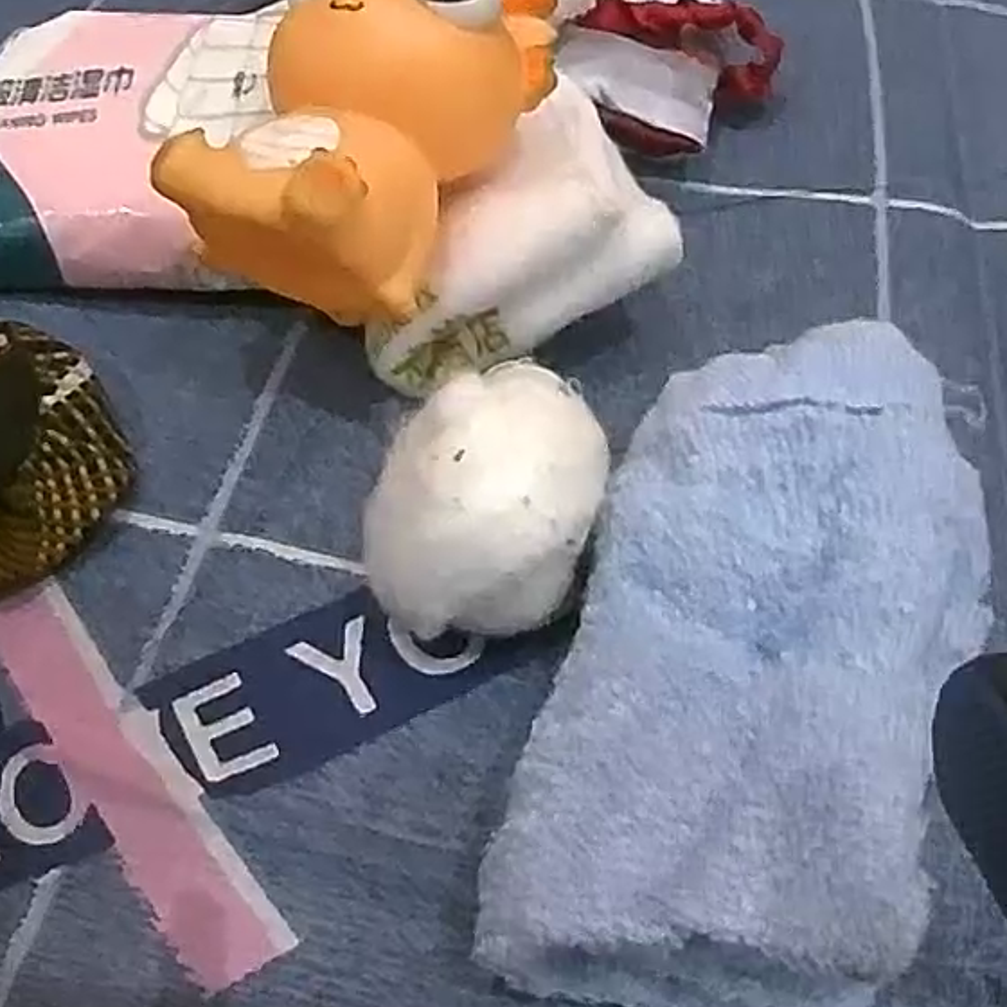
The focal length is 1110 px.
If you stood in front of the camera looking at it, would the folded blue towel located at x=747, y=651 be on your left?
Answer: Yes
Suppose the photo is turned upside down. Does the orange toy end up nearer the bottom than the white ball?
Answer: Yes
Bucketing x into two bins where bin 0 is the left half, which does the part of the folded blue towel located at x=747, y=651 fall in, column 1 or column 0?
Answer: Column 1
In top-left-origin pixel coordinates, would checking whether the y of the orange toy is below the y of the white ball numerically return true?
Answer: Yes
